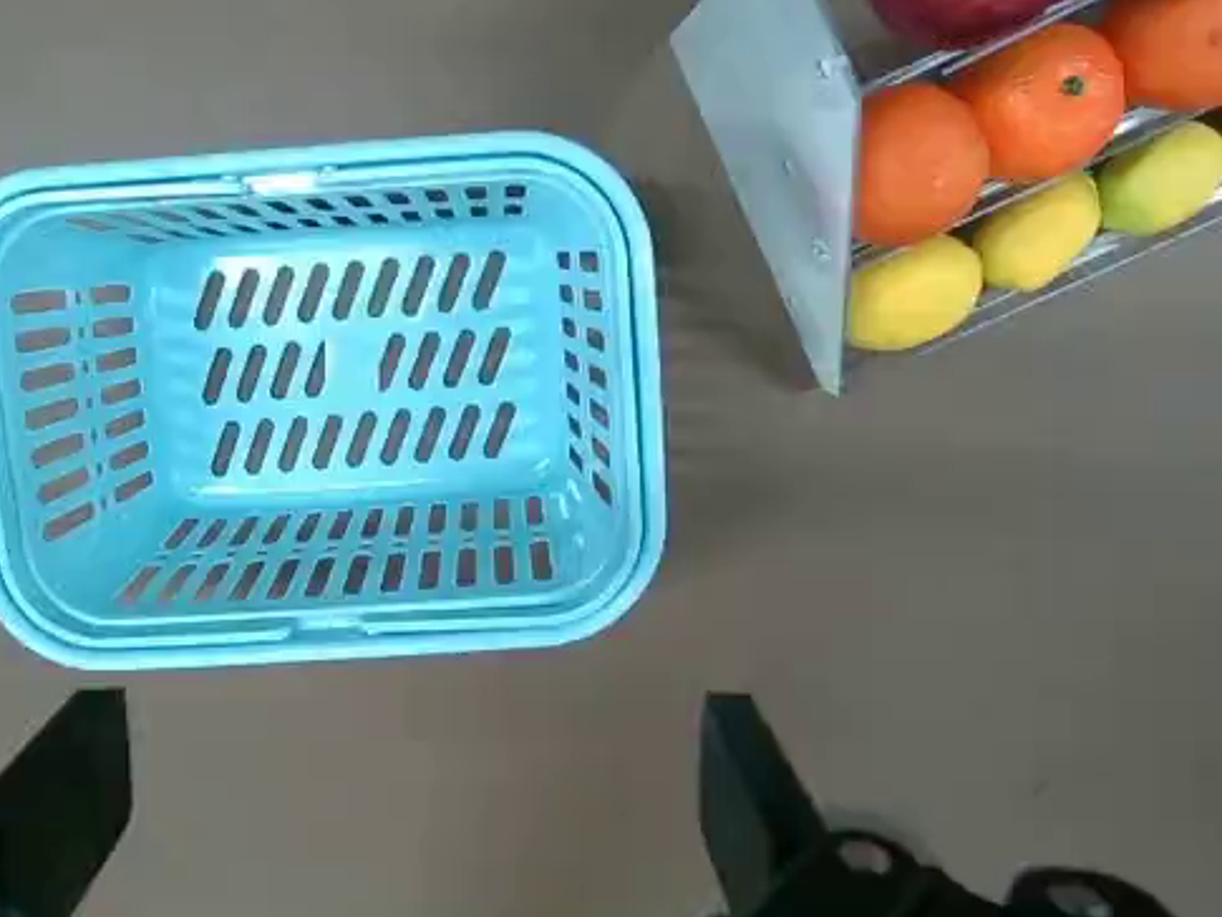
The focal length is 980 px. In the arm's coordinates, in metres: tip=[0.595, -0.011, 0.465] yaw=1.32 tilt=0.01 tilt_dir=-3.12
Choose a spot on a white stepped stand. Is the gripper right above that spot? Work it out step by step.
White stepped stand: at (757, 124)
Spot straight below the gripper: (474, 387)
Gap right in the picture: about 0.147 m
Gap up in the picture: about 0.146 m
Picture right, in the arm's axes = (cos(yaw), sin(yaw)) = (cos(1.32), sin(1.32)) = (0.248, 0.969)
Picture up, in the arm's axes = (-sin(yaw), cos(yaw)) = (-0.969, 0.248)
Move = gap right * picture right + gap up * picture up = 0.147 * (0.248, 0.969) + 0.146 * (-0.969, 0.248) = (-0.105, 0.179) m
New position = tip + move = (0.595, -0.011) + (-0.105, 0.179) = (0.490, 0.168) m
Distance to move = sqrt((-0.105)^2 + 0.179^2) = 0.208 m
Lined up (within 0.02 m)? 0.208 >= 0.02, so no
